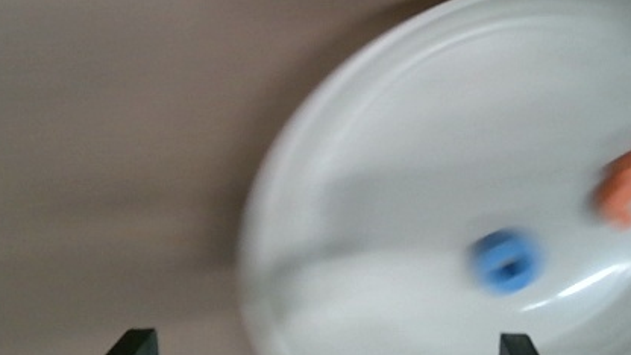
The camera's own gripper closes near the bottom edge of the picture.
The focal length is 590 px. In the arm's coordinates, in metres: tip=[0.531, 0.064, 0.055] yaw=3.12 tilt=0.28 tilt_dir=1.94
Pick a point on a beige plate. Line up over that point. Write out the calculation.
Beige plate: pixel (490, 117)
Where the gripper would land: (324, 243)
Error right in the image ~ 0.060 m
Error up in the image ~ 0.044 m
Image right, in the arm's axes = (cos(yaw), sin(yaw)) = (cos(3.12), sin(3.12)) = (-1.000, 0.022)
Image up, in the arm's axes = (-sin(yaw), cos(yaw)) = (-0.022, -1.000)
Move = error right * image right + error up * image up = 0.060 * (-1.000, 0.022) + 0.044 * (-0.022, -1.000) = (-0.061, -0.043) m
New position = tip + move = (0.531, 0.064) + (-0.061, -0.043) = (0.470, 0.021) m
Distance to move = sqrt((-0.061)**2 + (-0.043)**2) = 0.075 m
Already lined up (within 0.02 m)? 0.075 >= 0.02, so no
